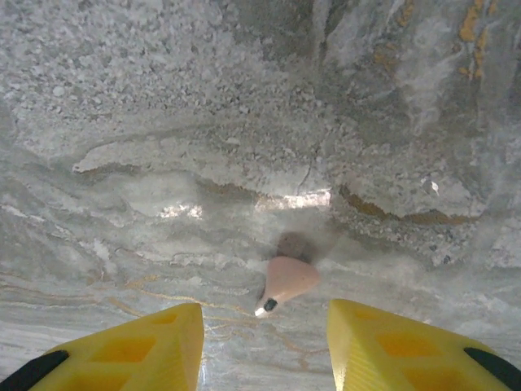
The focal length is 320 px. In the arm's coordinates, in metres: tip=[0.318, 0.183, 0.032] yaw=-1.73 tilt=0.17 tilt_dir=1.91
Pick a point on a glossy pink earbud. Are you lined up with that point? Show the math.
Glossy pink earbud: at (291, 277)
Where the gripper would land: (271, 280)
Offset right in the picture ≈ 0.007 m
Offset up in the picture ≈ 0.002 m
Picture right, in the arm's axes = (cos(yaw), sin(yaw)) = (cos(-1.73), sin(-1.73)) = (-0.159, -0.987)
Picture up, in the arm's axes = (-sin(yaw), cos(yaw)) = (0.987, -0.159)
Move = offset right · picture right + offset up · picture up = 0.007 · (-0.159, -0.987) + 0.002 · (0.987, -0.159) = (0.001, -0.007) m
Goal = tip + move = (0.318, 0.183) + (0.001, -0.007) = (0.319, 0.176) m
Distance to move = √(0.001² + (-0.007)²) = 0.007 m
Lined up (within 0.02 m)? 0.007 < 0.02, so yes
